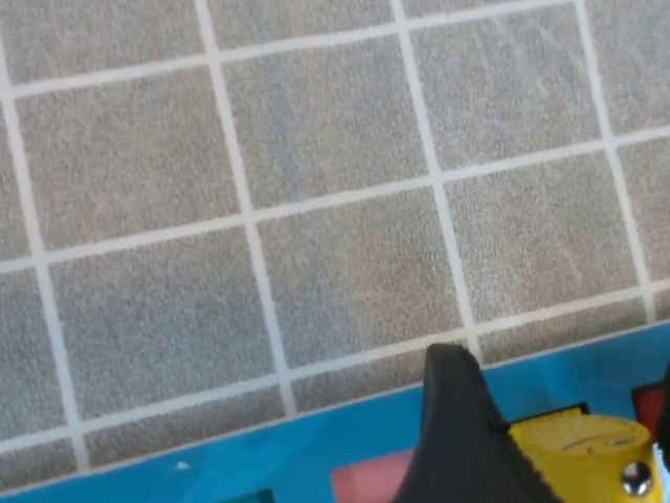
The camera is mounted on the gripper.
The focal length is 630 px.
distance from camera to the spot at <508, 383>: 6.1 inches
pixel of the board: <347, 440>
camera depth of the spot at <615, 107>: 7.0 inches
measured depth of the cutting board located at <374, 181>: Not in the image
